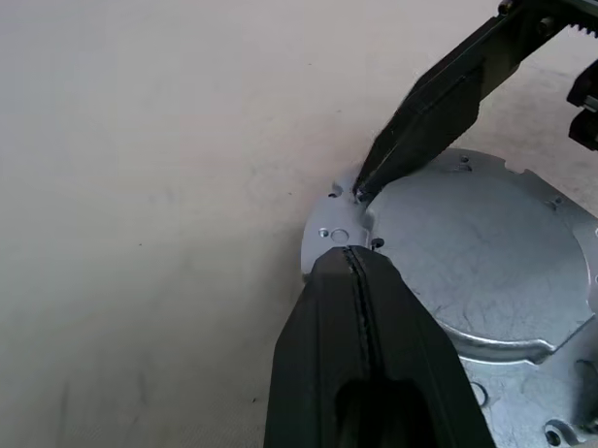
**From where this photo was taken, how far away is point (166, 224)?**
15.4 centimeters

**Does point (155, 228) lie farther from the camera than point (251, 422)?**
yes

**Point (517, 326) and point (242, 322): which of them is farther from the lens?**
point (242, 322)

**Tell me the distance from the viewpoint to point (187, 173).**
17.2 centimeters

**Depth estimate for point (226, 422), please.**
11.0 centimeters

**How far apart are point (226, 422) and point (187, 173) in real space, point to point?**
10.6 centimeters

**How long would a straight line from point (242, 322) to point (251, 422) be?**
3.1 centimeters

